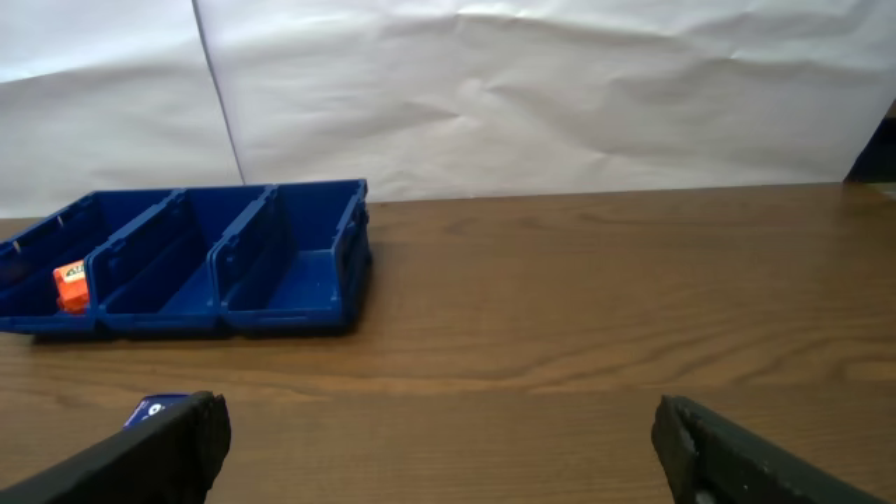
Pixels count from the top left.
<question>Which way to the blue three-compartment tray near (336, 301) from the tool tip, left or right?</question>
<answer>left</answer>
<question>Let me know the depth of the blue three-compartment tray near (336, 301). Use centimetres.</question>
<answer>35.2</answer>
<question>Would the hand remain short of the orange candy near (69, 287) following a 10 cm forward move along its axis? Yes or no?</question>
<answer>Yes.</answer>
